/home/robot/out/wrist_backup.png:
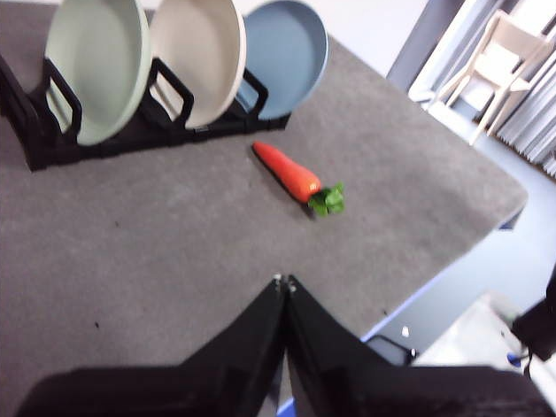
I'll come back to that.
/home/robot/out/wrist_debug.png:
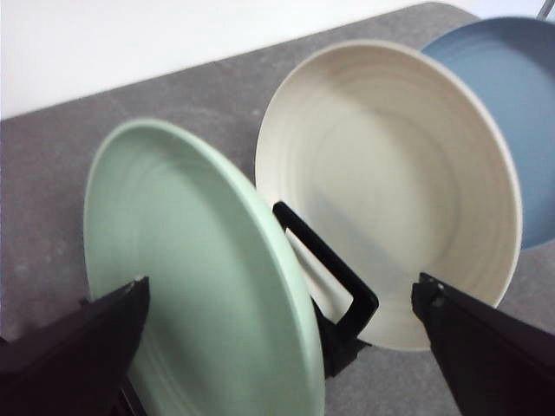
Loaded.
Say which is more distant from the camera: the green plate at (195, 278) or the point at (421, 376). the point at (421, 376)
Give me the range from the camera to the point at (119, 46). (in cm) 48.9 cm
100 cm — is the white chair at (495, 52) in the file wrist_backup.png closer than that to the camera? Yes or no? no
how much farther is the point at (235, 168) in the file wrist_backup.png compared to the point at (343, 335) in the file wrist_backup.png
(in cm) 49.8 cm
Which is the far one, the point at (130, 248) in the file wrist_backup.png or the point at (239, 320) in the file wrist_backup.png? the point at (130, 248) in the file wrist_backup.png
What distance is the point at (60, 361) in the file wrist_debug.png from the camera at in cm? 8.6 cm
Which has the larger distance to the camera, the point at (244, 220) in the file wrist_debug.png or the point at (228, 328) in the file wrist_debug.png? the point at (228, 328) in the file wrist_debug.png
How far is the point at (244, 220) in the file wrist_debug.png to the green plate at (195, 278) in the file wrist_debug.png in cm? 7.2 cm
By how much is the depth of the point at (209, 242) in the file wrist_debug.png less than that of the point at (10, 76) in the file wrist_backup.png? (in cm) 23.5 cm
